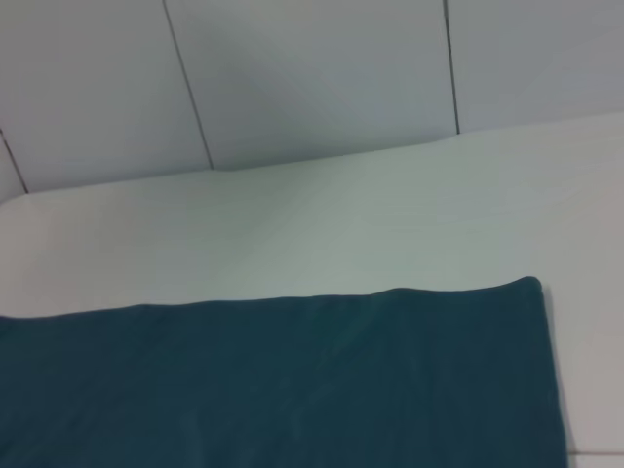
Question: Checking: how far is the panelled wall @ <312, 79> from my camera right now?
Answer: 858 millimetres

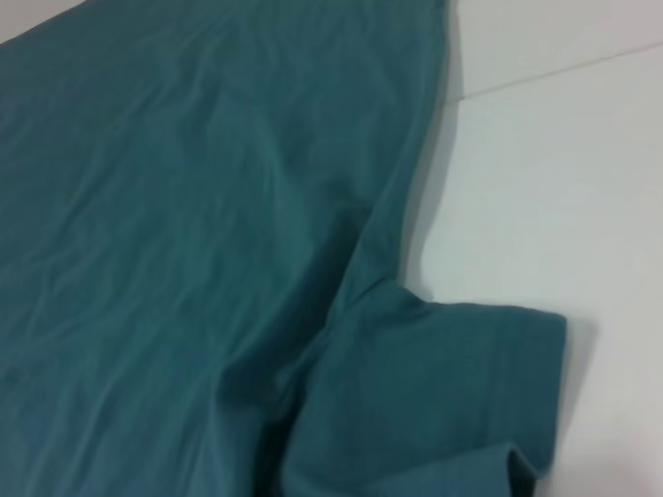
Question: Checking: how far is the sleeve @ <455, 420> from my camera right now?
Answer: 249 millimetres

